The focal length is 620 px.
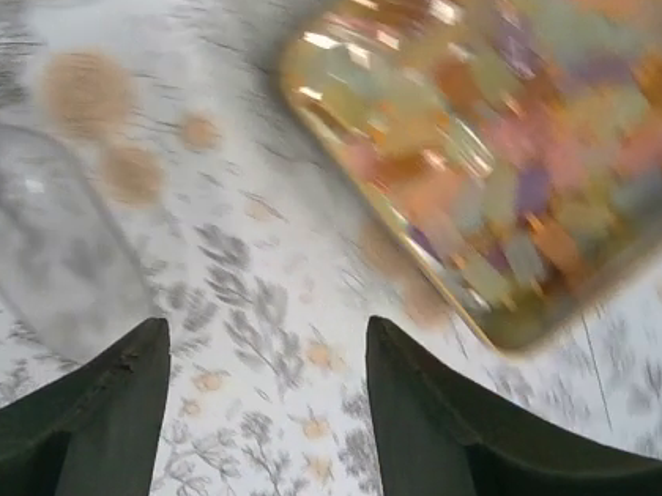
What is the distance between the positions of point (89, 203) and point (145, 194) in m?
0.028

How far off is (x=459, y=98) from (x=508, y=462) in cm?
25.3

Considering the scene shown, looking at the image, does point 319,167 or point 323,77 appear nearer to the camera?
point 323,77

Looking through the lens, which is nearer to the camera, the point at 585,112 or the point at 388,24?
the point at 388,24

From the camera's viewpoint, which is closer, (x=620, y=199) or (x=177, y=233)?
(x=177, y=233)

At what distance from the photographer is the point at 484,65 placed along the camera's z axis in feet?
0.975

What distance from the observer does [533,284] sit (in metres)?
0.330

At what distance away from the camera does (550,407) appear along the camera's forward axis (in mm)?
384

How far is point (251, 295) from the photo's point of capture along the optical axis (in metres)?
0.324

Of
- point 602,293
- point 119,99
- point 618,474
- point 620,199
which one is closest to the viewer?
point 618,474

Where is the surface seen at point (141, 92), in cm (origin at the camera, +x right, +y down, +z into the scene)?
(-8.9, -7.3, 28.2)

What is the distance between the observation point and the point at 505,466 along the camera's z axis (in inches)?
2.56

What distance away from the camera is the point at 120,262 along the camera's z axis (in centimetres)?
30.4

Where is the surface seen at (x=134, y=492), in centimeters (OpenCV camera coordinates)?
(-3.7, 4.6, 11.4)

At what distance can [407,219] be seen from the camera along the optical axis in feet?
1.016

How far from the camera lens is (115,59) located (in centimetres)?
27.5

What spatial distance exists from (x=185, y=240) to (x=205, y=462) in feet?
0.440

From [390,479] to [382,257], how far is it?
21.5cm

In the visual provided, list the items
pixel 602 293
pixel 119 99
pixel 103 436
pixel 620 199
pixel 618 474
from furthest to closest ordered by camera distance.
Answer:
pixel 620 199 → pixel 602 293 → pixel 119 99 → pixel 103 436 → pixel 618 474

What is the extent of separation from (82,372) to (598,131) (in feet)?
0.950

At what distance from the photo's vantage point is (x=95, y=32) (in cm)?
27.0

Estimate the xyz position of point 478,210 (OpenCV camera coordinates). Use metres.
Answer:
(0.073, -0.019, 0.317)

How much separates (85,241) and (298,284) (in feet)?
0.363
